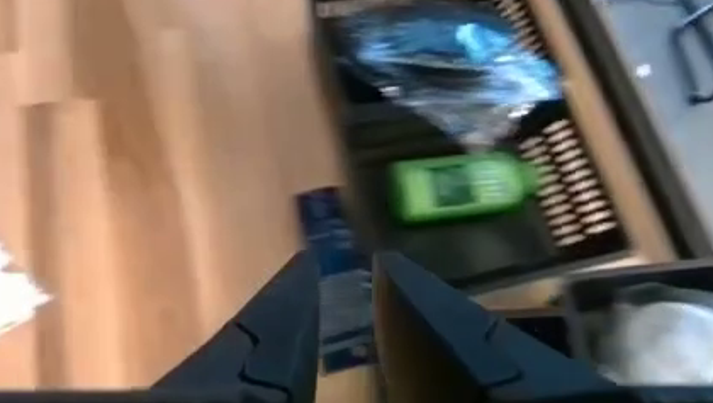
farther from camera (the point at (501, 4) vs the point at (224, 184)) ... The point at (501, 4).
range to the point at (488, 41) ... 34.1cm.
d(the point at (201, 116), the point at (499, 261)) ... 20.8cm.
